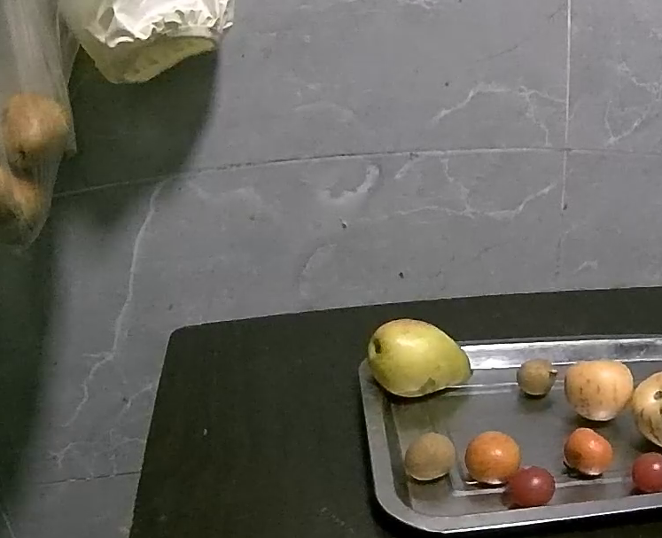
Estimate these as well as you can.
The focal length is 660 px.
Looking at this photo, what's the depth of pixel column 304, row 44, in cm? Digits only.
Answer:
52.8
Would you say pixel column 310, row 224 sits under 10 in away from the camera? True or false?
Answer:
false
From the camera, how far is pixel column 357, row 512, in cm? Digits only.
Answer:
33.5
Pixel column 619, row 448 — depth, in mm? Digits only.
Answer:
371
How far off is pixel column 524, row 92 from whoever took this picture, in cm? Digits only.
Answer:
55.4
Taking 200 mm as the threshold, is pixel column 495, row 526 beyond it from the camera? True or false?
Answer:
true
